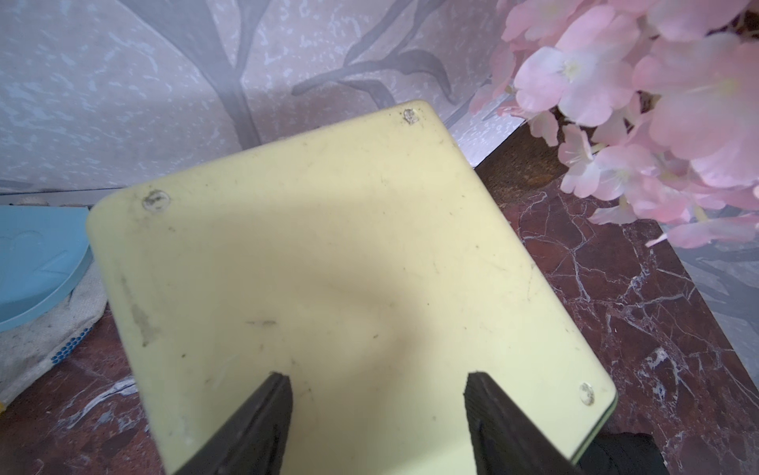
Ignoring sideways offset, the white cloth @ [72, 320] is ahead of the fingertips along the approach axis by 139 millimetres.
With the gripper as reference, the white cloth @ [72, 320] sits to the left.
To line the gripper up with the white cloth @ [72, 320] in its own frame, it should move 306 millimetres left and 102 millimetres down.
